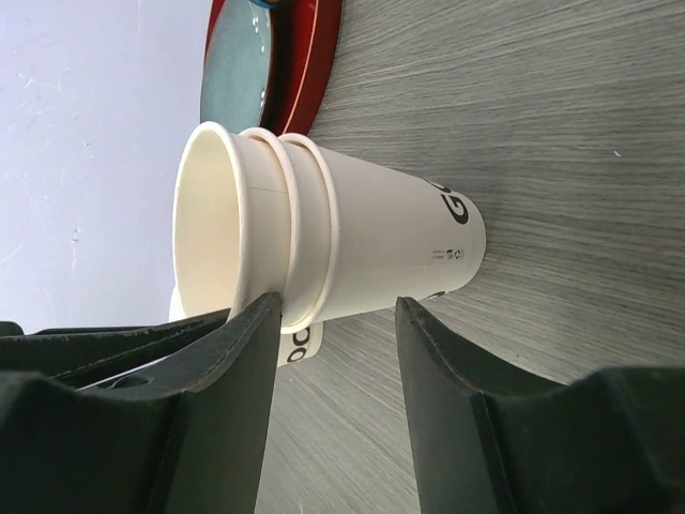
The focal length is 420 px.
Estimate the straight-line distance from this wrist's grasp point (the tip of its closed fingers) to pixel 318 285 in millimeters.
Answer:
12

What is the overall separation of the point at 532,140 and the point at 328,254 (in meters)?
0.125

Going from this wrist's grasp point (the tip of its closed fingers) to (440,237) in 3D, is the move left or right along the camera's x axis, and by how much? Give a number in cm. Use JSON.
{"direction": "right", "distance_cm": 4.7}

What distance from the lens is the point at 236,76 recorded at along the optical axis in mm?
494

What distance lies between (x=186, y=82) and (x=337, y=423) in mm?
529

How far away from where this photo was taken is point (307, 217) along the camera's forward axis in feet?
0.480

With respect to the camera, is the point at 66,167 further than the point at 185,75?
No

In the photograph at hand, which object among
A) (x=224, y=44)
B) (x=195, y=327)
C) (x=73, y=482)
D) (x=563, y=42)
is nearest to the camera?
(x=73, y=482)

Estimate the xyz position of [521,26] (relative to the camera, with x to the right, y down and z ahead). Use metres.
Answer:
(0.090, -0.117, 0.210)

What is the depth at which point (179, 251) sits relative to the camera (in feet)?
0.647

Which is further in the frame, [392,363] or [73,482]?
[392,363]

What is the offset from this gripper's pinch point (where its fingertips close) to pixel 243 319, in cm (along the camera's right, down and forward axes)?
(-2.5, -0.1, -3.4)

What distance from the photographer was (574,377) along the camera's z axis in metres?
0.189

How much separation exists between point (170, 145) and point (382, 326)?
481 mm

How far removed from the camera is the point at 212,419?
0.073 metres

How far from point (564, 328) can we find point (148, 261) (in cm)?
60.2

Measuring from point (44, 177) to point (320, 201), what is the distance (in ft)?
1.825

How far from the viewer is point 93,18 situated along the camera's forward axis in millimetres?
537

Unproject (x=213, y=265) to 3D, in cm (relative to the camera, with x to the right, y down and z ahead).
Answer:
(-6.2, 0.4, 20.0)

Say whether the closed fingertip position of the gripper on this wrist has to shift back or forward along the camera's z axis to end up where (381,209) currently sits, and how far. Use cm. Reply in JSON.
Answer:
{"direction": "forward", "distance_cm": 2.1}

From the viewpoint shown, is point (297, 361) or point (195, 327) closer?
point (195, 327)

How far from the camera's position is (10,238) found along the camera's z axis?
21.19 inches

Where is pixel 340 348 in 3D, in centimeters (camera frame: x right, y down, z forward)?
(-0.3, 7.5, 34.0)

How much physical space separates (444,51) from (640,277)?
0.550ft

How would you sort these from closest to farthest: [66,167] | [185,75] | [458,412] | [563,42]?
[458,412] → [563,42] → [66,167] → [185,75]

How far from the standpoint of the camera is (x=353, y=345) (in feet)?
1.071

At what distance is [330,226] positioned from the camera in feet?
0.501
